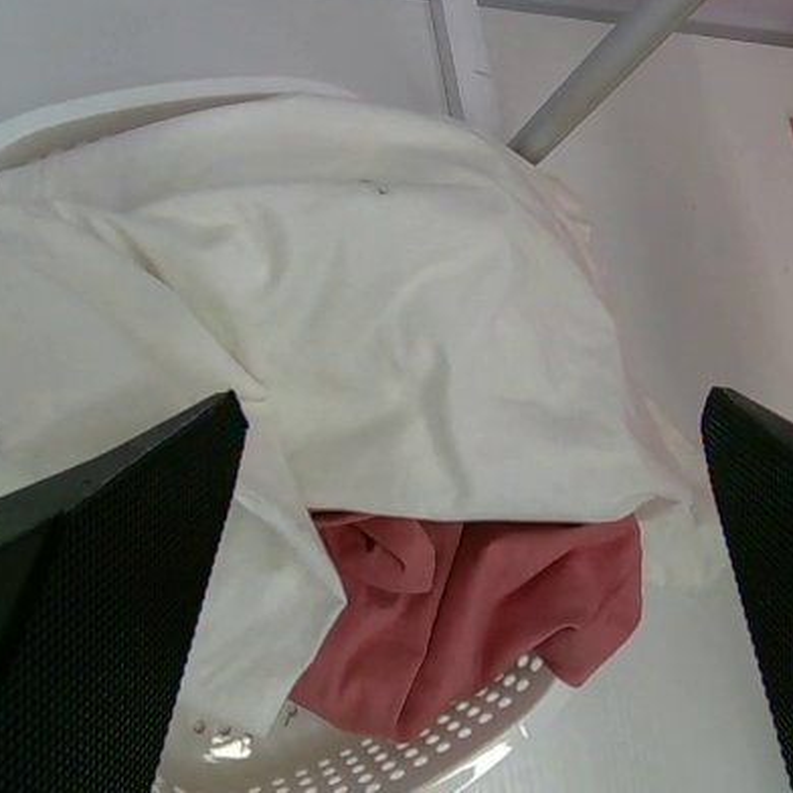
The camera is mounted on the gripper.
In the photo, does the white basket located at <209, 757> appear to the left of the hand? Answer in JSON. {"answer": true}
